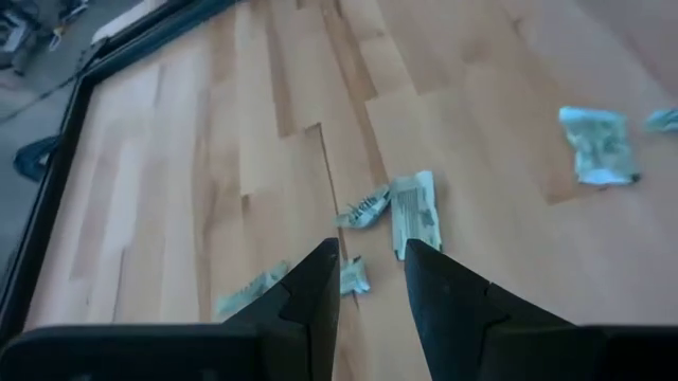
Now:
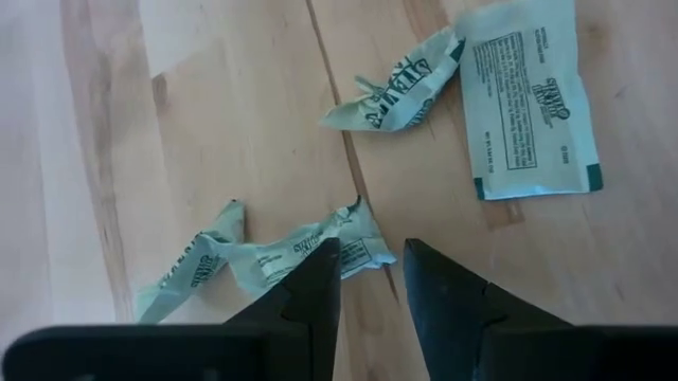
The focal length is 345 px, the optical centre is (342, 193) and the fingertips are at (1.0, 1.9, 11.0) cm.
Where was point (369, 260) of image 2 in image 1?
[356, 285]
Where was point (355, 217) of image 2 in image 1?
[356, 263]
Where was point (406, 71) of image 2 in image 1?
[366, 202]
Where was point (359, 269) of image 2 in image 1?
[350, 289]
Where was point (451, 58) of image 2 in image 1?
[383, 197]
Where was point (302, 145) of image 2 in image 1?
[319, 233]
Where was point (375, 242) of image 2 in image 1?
[361, 277]
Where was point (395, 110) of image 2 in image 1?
[361, 218]
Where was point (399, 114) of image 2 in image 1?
[363, 220]
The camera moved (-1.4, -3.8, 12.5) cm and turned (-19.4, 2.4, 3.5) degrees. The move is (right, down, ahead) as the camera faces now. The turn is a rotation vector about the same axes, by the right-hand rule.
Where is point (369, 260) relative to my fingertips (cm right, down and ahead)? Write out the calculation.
Match in image 1: (356, 285)
Lens distortion: small
Corrected for the turn = (356, 285) rotated by (19.4, -2.4, -3.5) degrees = (343, 166)
Shift in y = 166 - 260 = -94 px
Pixels from centre = 166 - 193 = -27 px
Depth = (focal length · move down - pixels from centre · move ahead) / shift = (345 · (-3.8) - (-27) · 12.5) / (-94) = (-1311 - (-337.5)) / (-94) = -973.5 / (-94) = 10.4 cm
Right of the camera = (x - centre x) · depth / focal length = (369 - 342) · 10.4 / 345 = 0.8 cm
Down from the camera = (y - centre y) · depth / focal length = (260 - 193) · 10.4 / 345 = 2.0 cm
Offset = (right, down, depth) - fingertips = (0.8, 2.0, 10.4) - (1.0, 1.9, 11.0) = (-0.2, 0.1, -0.6) cm
Between the fingers? yes
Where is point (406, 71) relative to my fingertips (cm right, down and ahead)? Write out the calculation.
Match in image 1: (366, 202)
Lens distortion: small
Corrected for the turn = (366, 202) rotated by (19.4, -2.4, -3.5) degrees = (349, 81)
Shift in x = 349 - 406 = -57 px
Pixels from centre = 349 - 342 = 7 px
Depth = (focal length · move right - pixels from centre · move ahead) / shift = (345 · (-1.4) - 7 · 12.5) / (-57) = (-483 - 87.5) / (-57) = -570.5 / (-57) = 10.0 cm
Right of the camera = (x - centre x) · depth / focal length = (406 - 342) · 10.0 / 345 = 1.9 cm
Down from the camera = (y - centre y) · depth / focal length = (71 - 193) · 10.0 / 345 = -3.5 cm
Offset = (right, down, depth) - fingertips = (1.9, -3.5, 10.0) - (1.0, 1.9, 11.0) = (0.9, -5.4, -1.0) cm
Between the fingers? no
